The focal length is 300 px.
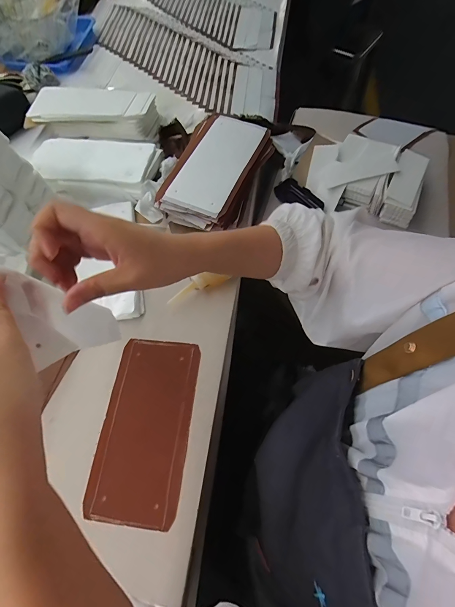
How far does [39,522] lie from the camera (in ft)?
0.553

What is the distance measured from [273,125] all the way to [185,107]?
23.1 centimetres

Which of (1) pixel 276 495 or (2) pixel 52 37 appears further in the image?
(2) pixel 52 37

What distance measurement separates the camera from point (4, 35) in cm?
78.1

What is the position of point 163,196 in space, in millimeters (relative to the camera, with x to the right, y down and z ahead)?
(-118, -196, 547)

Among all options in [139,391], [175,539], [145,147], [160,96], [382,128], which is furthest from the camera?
[382,128]

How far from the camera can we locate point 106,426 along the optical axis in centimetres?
44.7

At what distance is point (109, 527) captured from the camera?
1.294ft

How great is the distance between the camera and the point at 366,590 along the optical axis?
20.2 cm

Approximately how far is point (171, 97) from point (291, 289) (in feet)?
2.165

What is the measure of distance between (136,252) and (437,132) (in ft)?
2.958

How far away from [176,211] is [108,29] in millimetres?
788

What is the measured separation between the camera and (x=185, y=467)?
0.425m

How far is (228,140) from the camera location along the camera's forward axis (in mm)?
593

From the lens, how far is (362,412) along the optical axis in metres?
0.285

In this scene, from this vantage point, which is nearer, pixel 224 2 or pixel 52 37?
pixel 52 37

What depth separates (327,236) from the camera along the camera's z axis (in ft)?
1.172

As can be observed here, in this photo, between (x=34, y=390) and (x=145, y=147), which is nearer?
(x=34, y=390)

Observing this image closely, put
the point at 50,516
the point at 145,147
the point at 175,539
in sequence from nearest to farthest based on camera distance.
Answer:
the point at 50,516, the point at 175,539, the point at 145,147

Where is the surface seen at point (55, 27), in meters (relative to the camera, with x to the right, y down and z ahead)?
(-0.452, -0.726, 0.783)

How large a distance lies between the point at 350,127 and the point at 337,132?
59 millimetres

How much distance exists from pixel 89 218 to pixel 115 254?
3.2 centimetres

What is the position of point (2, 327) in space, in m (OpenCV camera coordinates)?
(-0.146, 0.015, 0.192)
